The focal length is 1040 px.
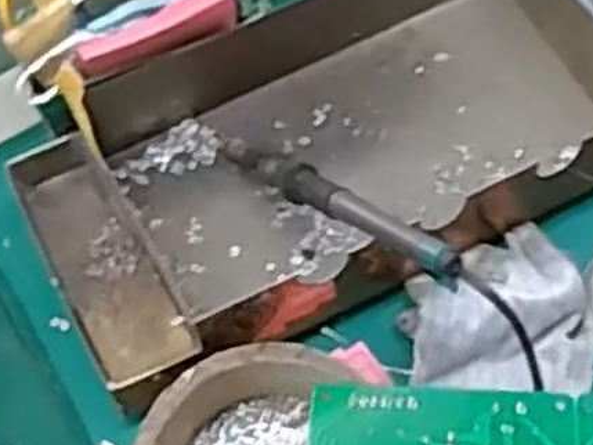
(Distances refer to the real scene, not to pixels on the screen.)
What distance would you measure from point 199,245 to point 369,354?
0.11m

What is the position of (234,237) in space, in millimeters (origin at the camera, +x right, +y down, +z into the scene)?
(-34, 8, 588)

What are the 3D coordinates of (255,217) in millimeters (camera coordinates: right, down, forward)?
(-23, -3, 592)

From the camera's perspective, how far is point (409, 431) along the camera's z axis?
0.36 m

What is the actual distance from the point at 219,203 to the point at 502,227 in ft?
0.53

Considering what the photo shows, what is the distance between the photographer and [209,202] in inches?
23.70

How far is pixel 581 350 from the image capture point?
1.708 ft

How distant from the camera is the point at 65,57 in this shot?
56.5 centimetres

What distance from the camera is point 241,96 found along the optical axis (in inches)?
25.13

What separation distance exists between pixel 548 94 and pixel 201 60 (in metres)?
0.21

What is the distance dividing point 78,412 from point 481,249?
23.1 centimetres

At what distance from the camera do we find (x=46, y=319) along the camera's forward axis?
0.59 metres

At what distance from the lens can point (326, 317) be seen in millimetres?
561

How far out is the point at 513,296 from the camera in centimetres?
50.4

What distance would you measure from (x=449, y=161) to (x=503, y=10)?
0.369 ft

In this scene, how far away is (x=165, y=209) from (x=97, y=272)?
0.05 metres

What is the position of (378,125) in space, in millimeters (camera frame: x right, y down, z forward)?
(49, -58, 621)

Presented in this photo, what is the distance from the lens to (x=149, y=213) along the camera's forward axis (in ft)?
1.98
